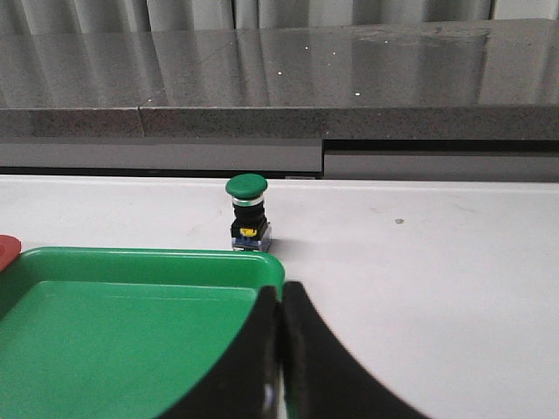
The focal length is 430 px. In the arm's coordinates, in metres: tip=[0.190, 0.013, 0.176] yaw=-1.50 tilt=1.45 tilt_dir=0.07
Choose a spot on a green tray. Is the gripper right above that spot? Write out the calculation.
Green tray: at (111, 332)
Where the gripper would land: below the image
Error right in the image ≈ -0.142 m
Error up in the image ≈ 0.165 m
Image right, in the arm's axes = (cos(yaw), sin(yaw)) = (cos(-1.50), sin(-1.50)) = (0.071, -0.997)
Image up, in the arm's axes = (-sin(yaw), cos(yaw)) = (0.997, 0.071)
Move = error right * image right + error up * image up = -0.142 * (0.071, -0.997) + 0.165 * (0.997, 0.071) = (0.154, 0.153) m
Target = tip + move = (0.190, 0.013) + (0.154, 0.153) = (0.344, 0.166) m
Distance to move = sqrt(0.154^2 + 0.153^2) = 0.217 m
Lined up (within 0.02 m)? 0.217 >= 0.02, so no
